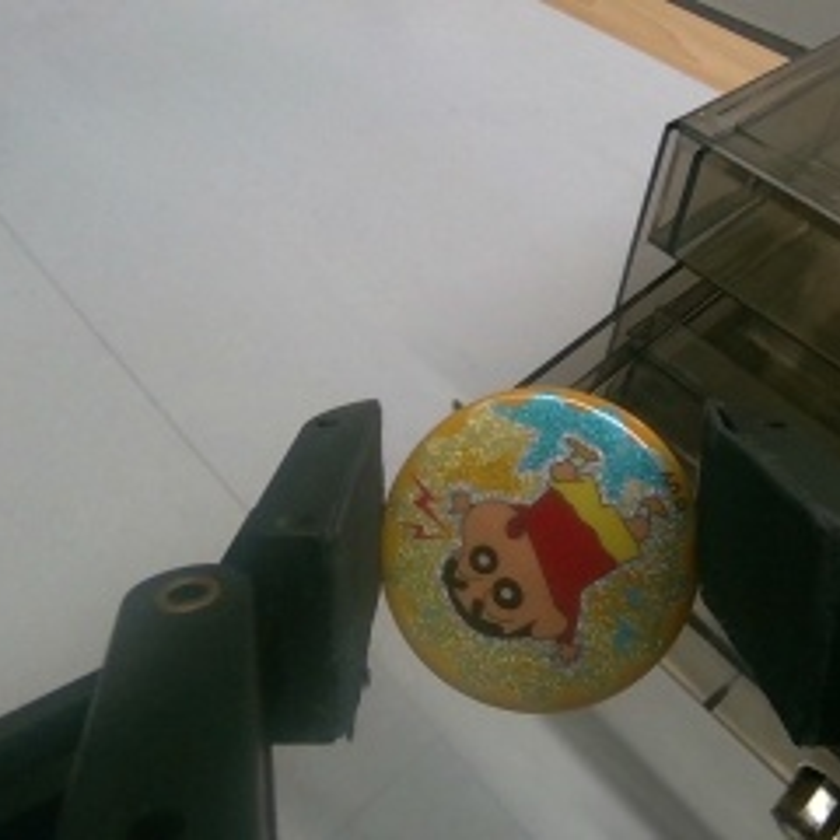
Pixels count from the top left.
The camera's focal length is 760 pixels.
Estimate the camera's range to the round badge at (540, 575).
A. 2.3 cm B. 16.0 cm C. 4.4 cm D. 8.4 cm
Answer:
D
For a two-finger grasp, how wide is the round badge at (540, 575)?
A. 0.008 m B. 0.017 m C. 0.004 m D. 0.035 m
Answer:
D
